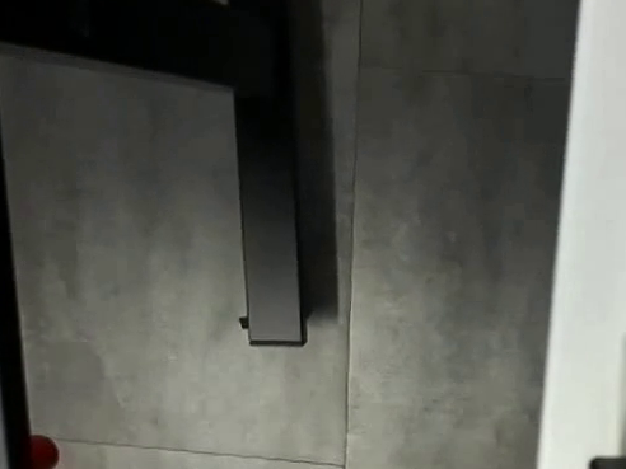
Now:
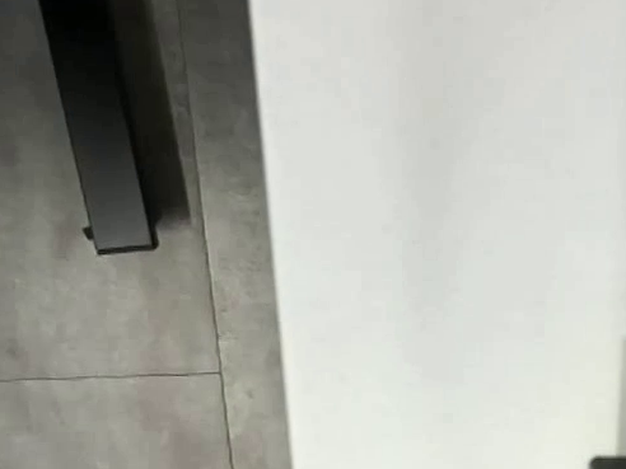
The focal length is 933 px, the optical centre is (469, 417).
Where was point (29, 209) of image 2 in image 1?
[193, 292]
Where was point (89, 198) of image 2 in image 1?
[250, 291]
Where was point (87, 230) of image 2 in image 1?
[243, 320]
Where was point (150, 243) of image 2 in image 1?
[299, 339]
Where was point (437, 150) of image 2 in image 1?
out of view
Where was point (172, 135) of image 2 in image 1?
[333, 240]
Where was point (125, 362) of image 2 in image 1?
[257, 444]
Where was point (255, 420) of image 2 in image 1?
out of view
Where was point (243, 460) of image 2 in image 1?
out of view
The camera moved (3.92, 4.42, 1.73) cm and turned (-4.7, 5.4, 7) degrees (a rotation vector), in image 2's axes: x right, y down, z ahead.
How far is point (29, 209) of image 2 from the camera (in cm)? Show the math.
In image 1: (193, 292)
Lens distortion: small
With the camera's turn undone = (193, 292) rotated by (4.7, -5.4, -7) degrees = (71, 250)
Shift in x = 71 − 29 = 42 px
Pixels from centre = 71 − 469 = -398 px
Depth = (focal length × move right − pixels from centre × move ahead) / shift = (933 × 3.92 − (-398) × 1.73) / 42 = (3657.36 − (-688.54)) / 42 = 4345.9 / 42 = 103.5 cm
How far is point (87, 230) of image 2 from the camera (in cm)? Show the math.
In image 1: (243, 320)
Lens distortion: small
With the camera's turn undone = (243, 320) rotated by (4.7, -5.4, -7) degrees = (129, 273)
Shift in y = 273 − 230 = 43 px
Pixels from centre = 273 − 417 = -144 px
Depth = (focal length × move down − pixels from centre × move ahead) / shift = (933 × 4.42 − (-144) × 1.73) / 43 = (4123.86 − (-249.12)) / 43 = 4372.98 / 43 = 101.7 cm
